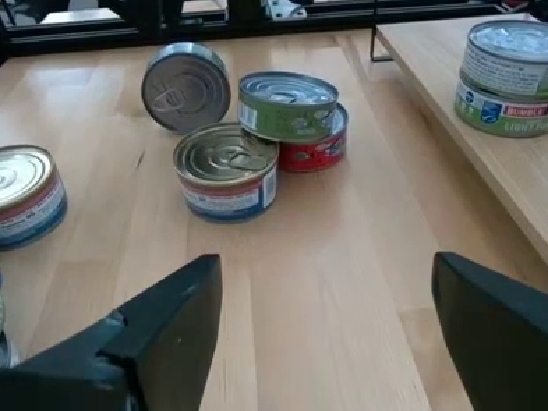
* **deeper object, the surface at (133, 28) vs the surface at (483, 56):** surface at (133, 28)
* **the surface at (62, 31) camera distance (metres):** 0.666
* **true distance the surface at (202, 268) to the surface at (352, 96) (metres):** 0.454
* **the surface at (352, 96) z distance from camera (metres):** 0.515
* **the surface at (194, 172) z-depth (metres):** 0.350
